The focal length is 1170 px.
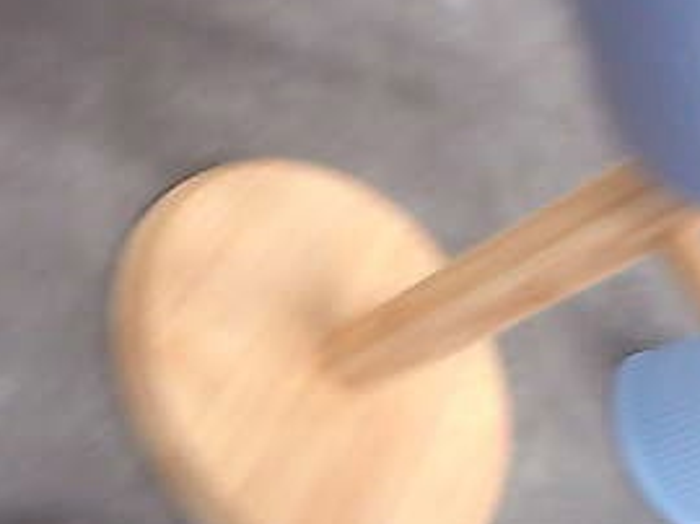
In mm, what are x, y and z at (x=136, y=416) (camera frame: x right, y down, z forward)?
(-61, 44, 336)

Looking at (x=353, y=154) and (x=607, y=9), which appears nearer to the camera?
(x=607, y=9)

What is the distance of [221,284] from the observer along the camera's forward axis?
1.195 ft

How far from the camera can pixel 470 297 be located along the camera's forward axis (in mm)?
333

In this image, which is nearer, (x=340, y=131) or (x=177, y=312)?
(x=177, y=312)

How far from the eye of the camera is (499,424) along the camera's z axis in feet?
1.370

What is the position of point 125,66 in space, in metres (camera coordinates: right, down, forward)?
(-0.072, -0.062, 0.396)

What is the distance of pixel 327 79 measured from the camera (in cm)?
45.9

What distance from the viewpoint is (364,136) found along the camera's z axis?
1.505 ft

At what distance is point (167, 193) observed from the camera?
0.382 metres

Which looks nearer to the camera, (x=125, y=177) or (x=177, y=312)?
(x=177, y=312)

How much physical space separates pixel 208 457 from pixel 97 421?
3.2 centimetres

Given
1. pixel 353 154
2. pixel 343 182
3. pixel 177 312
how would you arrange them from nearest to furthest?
pixel 177 312 → pixel 343 182 → pixel 353 154

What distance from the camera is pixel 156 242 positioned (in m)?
0.359

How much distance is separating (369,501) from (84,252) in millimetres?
114

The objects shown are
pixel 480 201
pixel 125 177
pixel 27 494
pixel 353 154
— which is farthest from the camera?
pixel 480 201

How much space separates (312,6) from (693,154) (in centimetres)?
27.3

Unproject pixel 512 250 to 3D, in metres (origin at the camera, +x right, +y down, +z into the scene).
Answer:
(0.045, -0.003, 0.326)

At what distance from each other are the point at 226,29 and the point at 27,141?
10.2cm

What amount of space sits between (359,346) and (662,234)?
0.363 feet

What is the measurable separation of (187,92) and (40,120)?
0.060m

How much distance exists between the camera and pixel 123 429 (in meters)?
0.335

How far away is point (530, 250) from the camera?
31.9 centimetres
